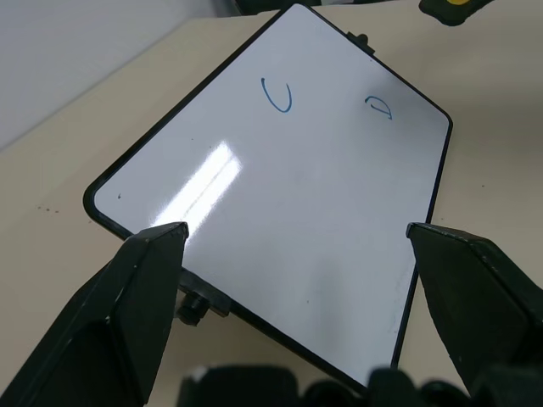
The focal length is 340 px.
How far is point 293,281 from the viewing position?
0.194 metres

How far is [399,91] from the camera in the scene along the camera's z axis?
0.321m

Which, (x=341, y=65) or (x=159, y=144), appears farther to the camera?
(x=341, y=65)

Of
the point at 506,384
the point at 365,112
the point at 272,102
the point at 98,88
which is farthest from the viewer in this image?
the point at 98,88

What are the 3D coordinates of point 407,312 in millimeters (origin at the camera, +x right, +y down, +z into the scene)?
(88, 69, 215)

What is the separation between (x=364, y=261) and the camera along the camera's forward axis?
0.719 feet

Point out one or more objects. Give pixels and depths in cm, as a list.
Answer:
- board (279, 195): 21.4 cm

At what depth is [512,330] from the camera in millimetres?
62

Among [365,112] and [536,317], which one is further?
[365,112]

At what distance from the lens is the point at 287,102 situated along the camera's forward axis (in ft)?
0.824

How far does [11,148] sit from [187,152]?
444mm

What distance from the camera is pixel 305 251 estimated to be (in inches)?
8.06

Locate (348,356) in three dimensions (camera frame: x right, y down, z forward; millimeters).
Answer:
(44, 86, 187)

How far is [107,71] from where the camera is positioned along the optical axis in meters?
0.592

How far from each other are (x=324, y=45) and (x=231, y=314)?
9.73 inches

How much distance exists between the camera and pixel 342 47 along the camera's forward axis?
1.032 ft

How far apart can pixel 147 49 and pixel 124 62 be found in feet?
0.243

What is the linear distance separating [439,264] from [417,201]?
19.1cm
